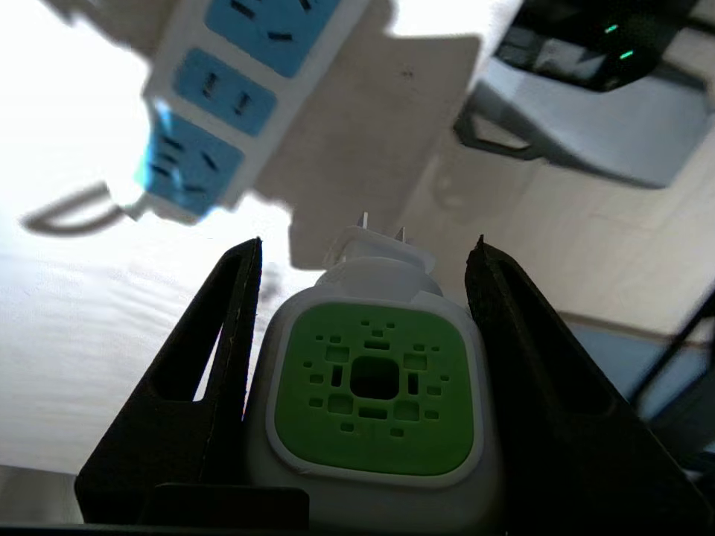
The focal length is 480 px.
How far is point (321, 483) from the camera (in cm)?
7.4
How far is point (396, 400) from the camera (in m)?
0.08
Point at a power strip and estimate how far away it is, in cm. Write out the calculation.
Location: (247, 50)
Endpoints: (159, 50), (285, 130)
Apparent size = √((285 − 159)² + (130 − 50)²) = 149 px
Physical size ≈ 4.9 cm
Distance from the camera = focal length × physical size ÷ apparent size = 480 × 4.9 ÷ 149 = 15.8 cm
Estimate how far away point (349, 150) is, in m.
0.21
